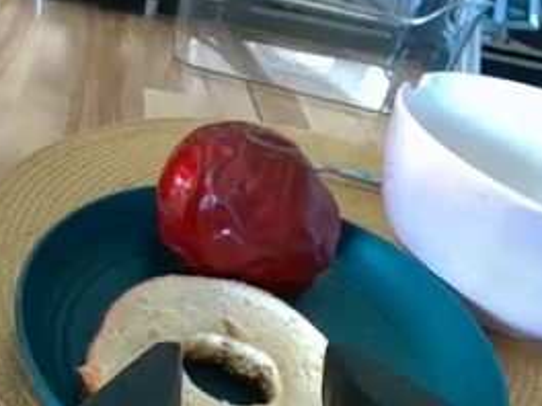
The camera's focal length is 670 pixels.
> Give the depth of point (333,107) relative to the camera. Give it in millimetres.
Point (333,107) sits about 589 millimetres away.
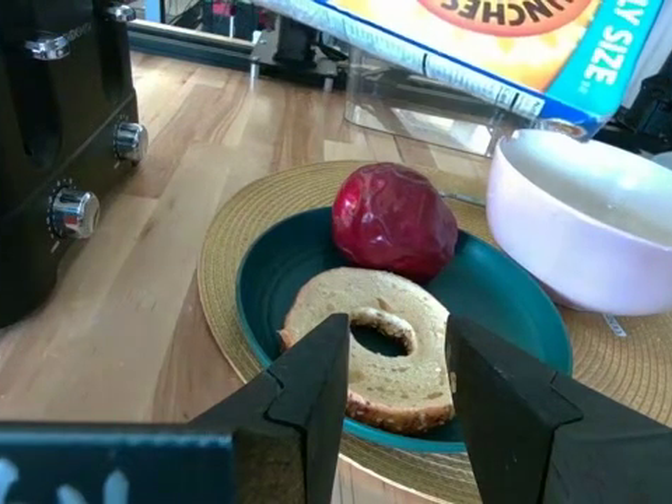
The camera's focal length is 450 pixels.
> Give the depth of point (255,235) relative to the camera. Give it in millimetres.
Point (255,235) sits about 345 millimetres away.
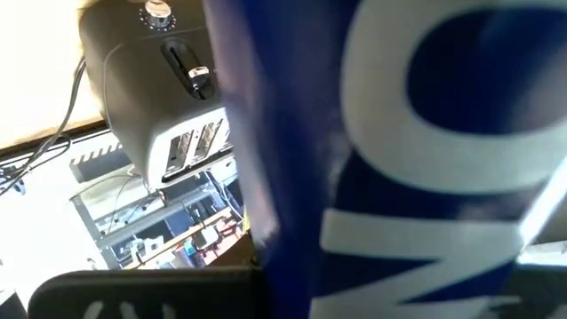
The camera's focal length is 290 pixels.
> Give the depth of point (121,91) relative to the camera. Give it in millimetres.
Point (121,91) sits about 315 millimetres away.
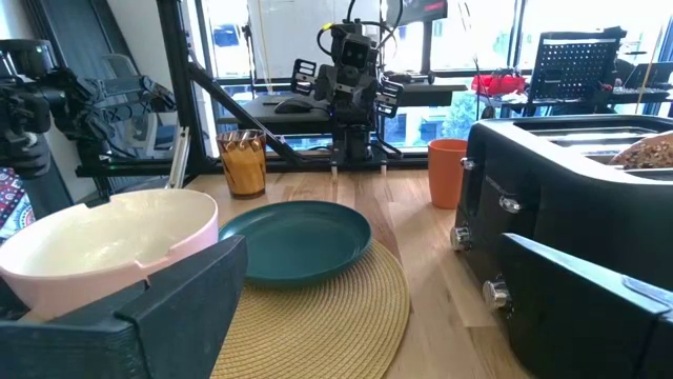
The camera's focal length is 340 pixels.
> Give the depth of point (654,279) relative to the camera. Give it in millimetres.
Point (654,279) sits about 207 millimetres away.
